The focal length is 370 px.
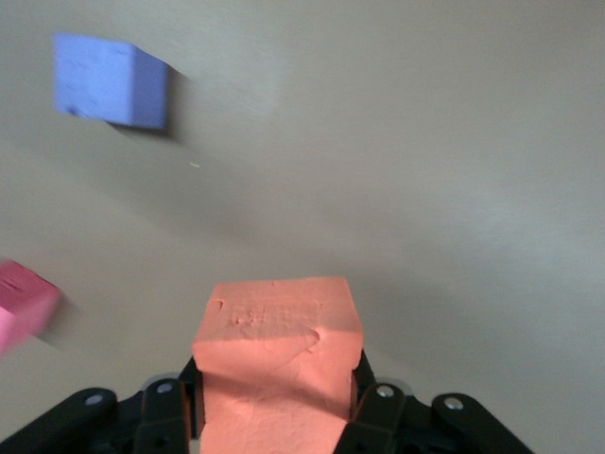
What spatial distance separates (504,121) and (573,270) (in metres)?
0.156

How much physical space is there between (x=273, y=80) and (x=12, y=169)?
0.274 m

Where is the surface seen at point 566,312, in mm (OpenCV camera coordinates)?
(252, 78, 350)

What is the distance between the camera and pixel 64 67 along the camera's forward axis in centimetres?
27.6

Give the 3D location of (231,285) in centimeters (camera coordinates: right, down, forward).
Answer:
(-3.5, 2.5, 17.2)

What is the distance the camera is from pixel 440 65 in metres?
0.309

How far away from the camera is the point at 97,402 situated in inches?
4.11

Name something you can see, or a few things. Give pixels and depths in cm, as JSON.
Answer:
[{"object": "purple-blue cube", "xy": [111, 78], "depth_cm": 27.7}, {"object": "red-pink cube", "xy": [24, 302], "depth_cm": 34.9}]

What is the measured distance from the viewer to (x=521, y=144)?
0.318 meters

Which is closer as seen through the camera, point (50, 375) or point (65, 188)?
point (65, 188)

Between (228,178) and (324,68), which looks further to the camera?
(228,178)

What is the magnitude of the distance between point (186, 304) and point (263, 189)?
5.73 inches

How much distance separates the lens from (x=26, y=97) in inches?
13.47

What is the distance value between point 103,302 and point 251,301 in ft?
0.993

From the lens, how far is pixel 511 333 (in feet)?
1.176

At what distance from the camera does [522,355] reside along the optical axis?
36.3 cm

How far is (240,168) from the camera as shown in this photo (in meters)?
0.343
